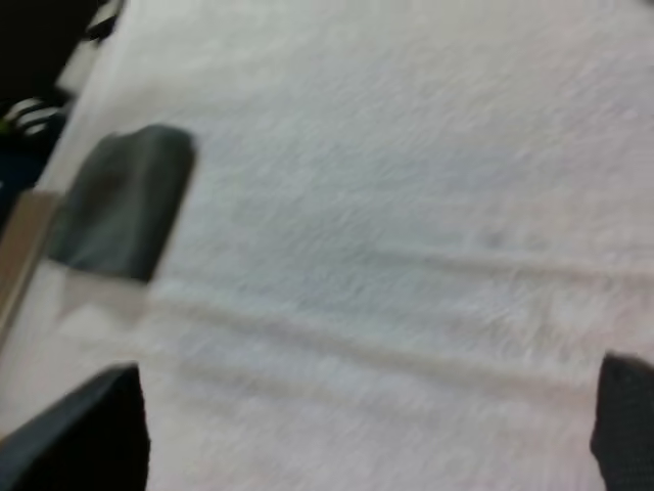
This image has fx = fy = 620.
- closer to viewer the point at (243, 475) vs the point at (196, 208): The point at (243, 475)
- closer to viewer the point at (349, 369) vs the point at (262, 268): The point at (349, 369)
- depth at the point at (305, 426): 41.3cm
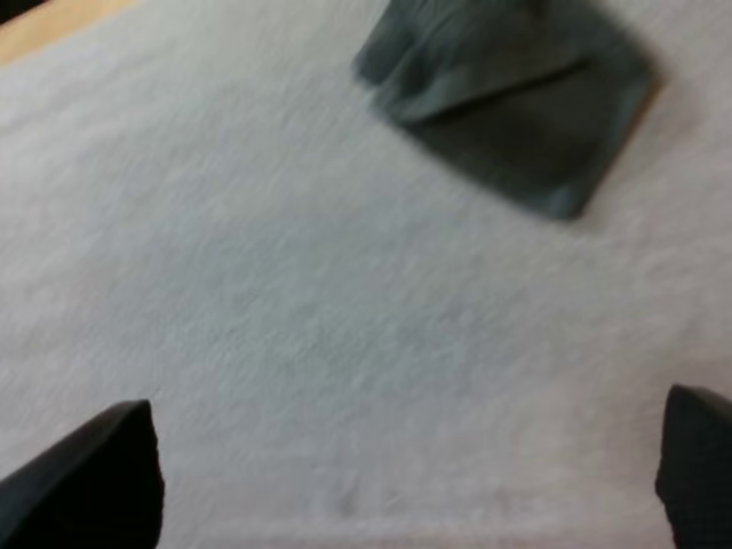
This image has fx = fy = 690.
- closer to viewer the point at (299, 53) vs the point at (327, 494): The point at (327, 494)
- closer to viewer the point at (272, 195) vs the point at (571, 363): The point at (571, 363)
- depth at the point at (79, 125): 56.9cm
